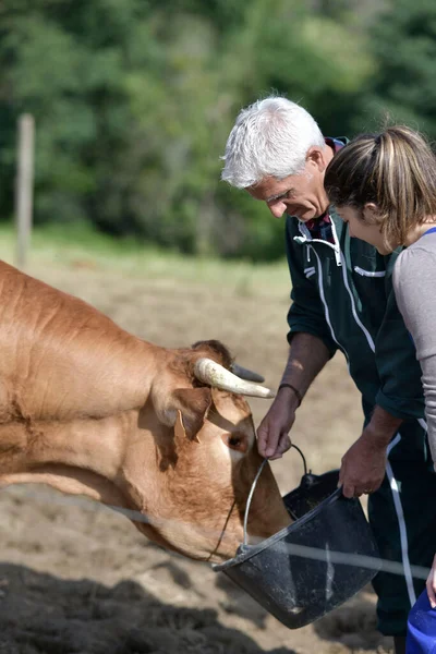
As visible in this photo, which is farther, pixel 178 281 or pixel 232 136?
pixel 178 281

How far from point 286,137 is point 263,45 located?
69.5 metres

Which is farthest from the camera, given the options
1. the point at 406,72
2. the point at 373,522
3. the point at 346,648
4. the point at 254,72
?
the point at 254,72

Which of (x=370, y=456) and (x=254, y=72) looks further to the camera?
(x=254, y=72)

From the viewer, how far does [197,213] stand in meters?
66.4

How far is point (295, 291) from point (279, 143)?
1306 millimetres

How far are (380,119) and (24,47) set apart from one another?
198 feet

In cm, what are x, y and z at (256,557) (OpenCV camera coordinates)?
(12, 74, 603)

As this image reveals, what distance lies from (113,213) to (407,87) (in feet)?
40.9

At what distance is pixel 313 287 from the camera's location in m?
7.15

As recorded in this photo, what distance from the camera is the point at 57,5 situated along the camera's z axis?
67.9 m

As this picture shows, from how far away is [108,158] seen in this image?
67750 millimetres

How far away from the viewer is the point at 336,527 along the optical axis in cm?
625

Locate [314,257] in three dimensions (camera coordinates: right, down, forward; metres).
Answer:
(0.35, -0.25, 6.75)

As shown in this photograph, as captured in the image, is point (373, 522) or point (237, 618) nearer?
point (373, 522)

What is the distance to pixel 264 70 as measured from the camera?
7387 cm

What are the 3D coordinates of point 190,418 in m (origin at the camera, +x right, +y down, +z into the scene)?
(-0.09, 0.31, 6.40)

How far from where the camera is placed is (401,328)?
580cm

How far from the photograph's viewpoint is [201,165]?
64875 mm

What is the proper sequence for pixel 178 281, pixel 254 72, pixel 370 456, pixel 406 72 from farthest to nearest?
pixel 254 72
pixel 406 72
pixel 178 281
pixel 370 456

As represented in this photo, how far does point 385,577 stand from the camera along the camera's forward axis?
6953 mm

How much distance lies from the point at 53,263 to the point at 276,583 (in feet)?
83.7

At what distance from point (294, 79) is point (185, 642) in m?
66.9
